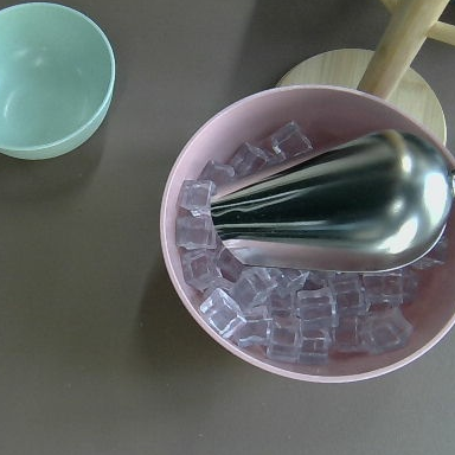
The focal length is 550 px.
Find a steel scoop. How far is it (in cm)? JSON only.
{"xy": [364, 207], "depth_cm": 33.3}
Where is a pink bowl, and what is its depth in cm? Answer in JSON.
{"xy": [335, 115], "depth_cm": 38.6}
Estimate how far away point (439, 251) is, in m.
0.36
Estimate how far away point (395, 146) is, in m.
0.33
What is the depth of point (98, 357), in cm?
42.3
